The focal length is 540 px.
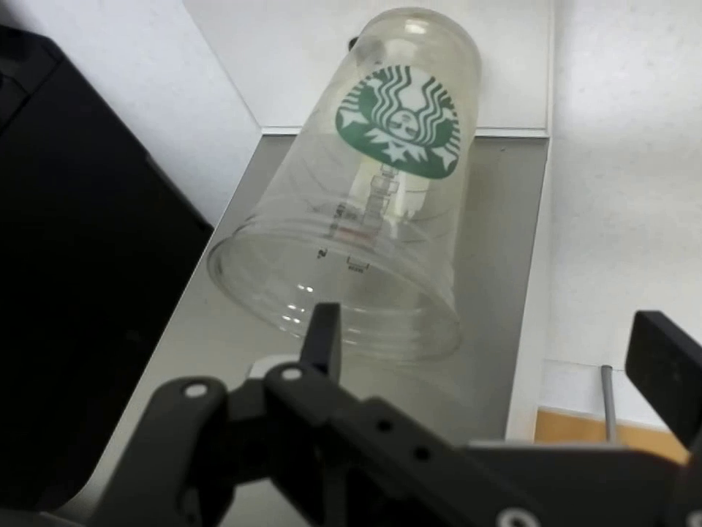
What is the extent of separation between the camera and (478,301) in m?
0.241

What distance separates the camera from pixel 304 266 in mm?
240

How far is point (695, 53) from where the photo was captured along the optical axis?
23.8 centimetres

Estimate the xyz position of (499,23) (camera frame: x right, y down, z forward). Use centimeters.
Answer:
(6.6, -10.8, 23.7)

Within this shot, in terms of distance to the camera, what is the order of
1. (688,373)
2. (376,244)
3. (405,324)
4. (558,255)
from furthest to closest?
(558,255) > (405,324) > (376,244) > (688,373)

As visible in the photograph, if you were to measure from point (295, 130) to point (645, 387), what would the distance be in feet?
0.831

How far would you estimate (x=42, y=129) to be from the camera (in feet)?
1.196

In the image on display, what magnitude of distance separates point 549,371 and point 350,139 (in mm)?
481

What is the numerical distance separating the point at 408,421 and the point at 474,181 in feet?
0.674

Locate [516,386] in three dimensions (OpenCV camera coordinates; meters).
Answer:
(0.071, 0.053, 0.225)

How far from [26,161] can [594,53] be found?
34.2cm

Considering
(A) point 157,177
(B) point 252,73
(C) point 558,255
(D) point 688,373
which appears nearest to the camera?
(D) point 688,373

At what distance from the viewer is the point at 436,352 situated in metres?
0.214

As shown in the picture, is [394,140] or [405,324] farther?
[405,324]

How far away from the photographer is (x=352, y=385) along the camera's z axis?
0.240 meters

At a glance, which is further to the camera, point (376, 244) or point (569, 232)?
point (569, 232)

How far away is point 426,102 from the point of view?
0.674ft

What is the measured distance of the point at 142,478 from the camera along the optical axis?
8.6 cm

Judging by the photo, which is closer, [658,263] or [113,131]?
[658,263]

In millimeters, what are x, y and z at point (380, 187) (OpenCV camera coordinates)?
(10, -26, 183)

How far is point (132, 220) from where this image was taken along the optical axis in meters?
0.444

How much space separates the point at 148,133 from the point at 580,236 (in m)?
0.333
